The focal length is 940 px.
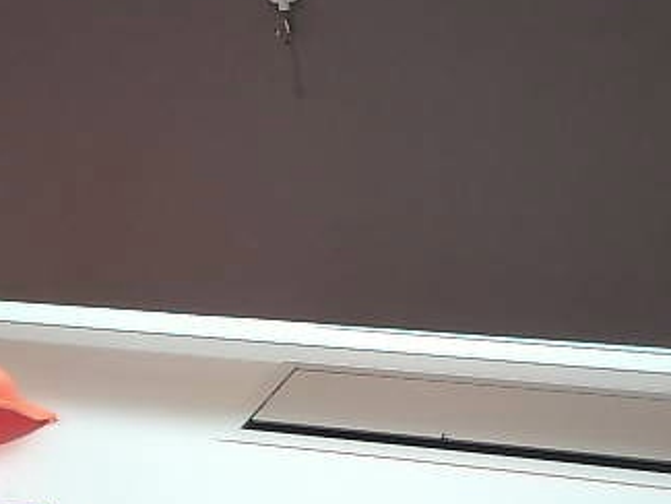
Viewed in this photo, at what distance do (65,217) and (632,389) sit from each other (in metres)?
0.416

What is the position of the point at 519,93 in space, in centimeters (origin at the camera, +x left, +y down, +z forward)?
(-11.2, -9.6, 57.3)

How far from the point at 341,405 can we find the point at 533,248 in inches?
6.28

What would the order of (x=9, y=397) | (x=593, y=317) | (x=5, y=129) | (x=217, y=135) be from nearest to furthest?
(x=9, y=397) < (x=593, y=317) < (x=217, y=135) < (x=5, y=129)

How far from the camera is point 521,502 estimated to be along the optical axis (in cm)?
46.4

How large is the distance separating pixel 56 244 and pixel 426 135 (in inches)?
11.49

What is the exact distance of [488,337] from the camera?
2.095 feet

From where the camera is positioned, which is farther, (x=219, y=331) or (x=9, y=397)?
(x=219, y=331)

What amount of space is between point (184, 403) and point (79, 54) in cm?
24.5

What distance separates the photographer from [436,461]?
50.8 cm

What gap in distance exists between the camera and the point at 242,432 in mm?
552

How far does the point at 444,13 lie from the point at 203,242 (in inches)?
9.12

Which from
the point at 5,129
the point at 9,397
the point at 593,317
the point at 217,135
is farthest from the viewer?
the point at 5,129

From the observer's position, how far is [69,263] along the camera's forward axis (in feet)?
2.333

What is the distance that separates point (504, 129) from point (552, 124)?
0.096ft

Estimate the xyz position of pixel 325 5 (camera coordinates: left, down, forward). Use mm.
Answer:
(6, -151, 594)

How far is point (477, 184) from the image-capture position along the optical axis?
59.9 centimetres

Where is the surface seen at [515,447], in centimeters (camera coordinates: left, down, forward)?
(-10.1, 11.0, 51.7)

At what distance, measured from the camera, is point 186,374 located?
2.105 feet

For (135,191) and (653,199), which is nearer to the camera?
(653,199)

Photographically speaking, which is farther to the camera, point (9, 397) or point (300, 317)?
point (300, 317)

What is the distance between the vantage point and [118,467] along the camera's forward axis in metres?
0.522

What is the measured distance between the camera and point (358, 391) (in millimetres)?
600
